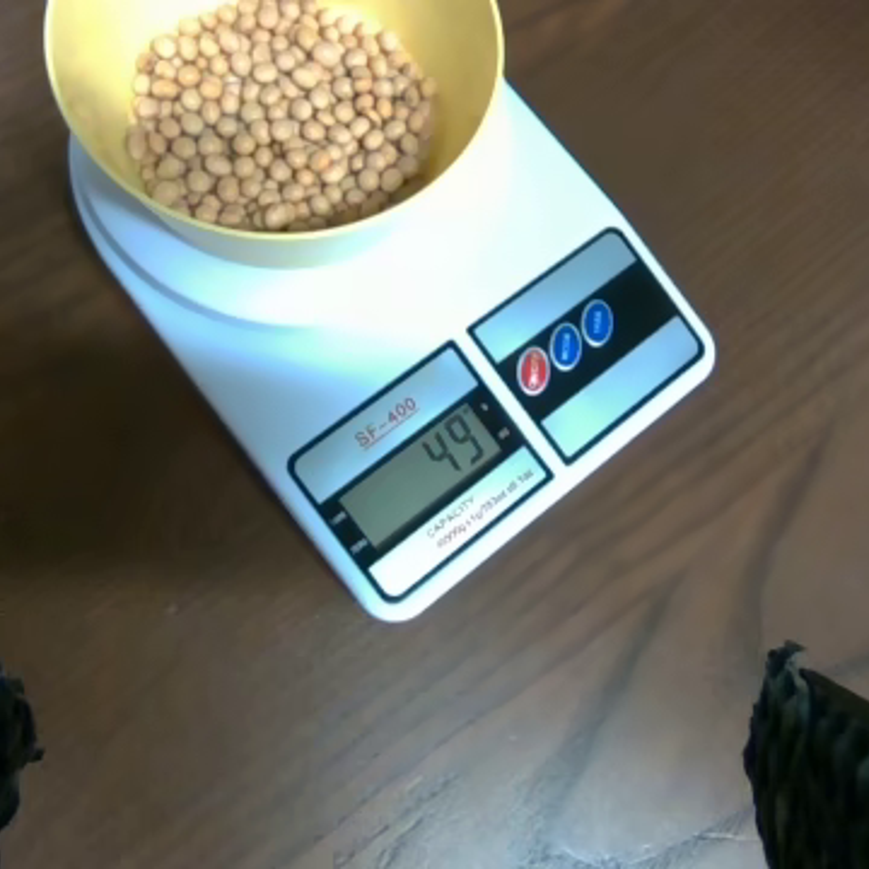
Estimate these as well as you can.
Input: Please give the horizontal and the vertical move that line up the jaws with the pale yellow bowl at column 462, row 71. No need to be exact.
Output: Jog 1 inch to the right and 3 inches up.
Input: how much distance between gripper fingers and the white scale at column 440, row 363
No need to be exact.
Output: About 7 inches from the white scale at column 440, row 363.
